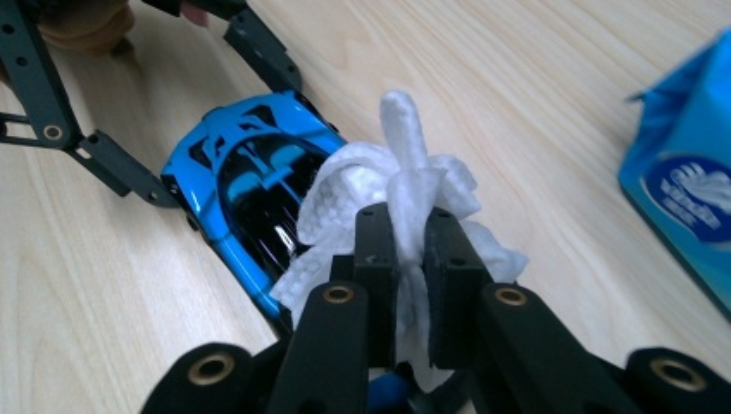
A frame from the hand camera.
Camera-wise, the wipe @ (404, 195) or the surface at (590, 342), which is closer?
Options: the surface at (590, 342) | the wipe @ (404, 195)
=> the wipe @ (404, 195)
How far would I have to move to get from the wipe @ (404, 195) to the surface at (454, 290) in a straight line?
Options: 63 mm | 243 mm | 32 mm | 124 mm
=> 32 mm
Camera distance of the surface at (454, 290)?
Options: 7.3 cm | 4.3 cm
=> 7.3 cm
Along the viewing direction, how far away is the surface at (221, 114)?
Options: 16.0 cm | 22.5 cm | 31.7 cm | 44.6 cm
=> 16.0 cm
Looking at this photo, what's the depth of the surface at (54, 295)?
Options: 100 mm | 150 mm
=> 150 mm
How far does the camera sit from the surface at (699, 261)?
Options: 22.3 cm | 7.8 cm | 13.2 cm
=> 13.2 cm
